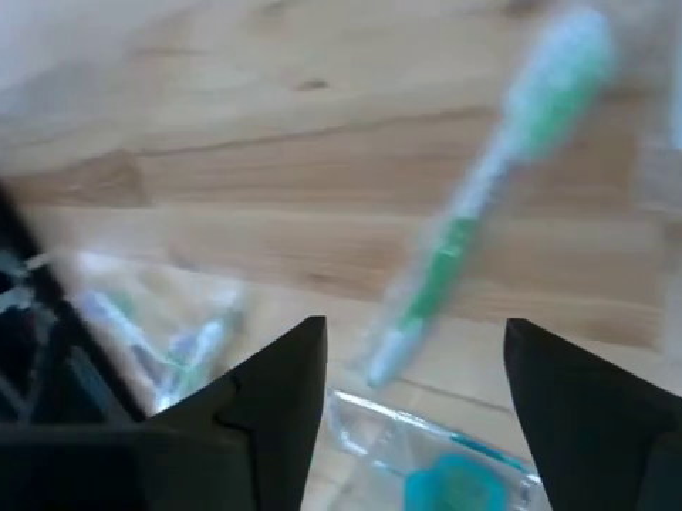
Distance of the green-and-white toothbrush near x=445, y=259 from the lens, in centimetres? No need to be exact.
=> approximately 16cm
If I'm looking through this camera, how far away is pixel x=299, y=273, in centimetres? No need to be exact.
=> approximately 23cm
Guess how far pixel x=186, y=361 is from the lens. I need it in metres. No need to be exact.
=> approximately 0.37m
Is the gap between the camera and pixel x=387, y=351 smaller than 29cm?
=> yes
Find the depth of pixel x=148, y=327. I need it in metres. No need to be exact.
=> approximately 0.41m
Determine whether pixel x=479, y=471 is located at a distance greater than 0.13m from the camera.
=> yes
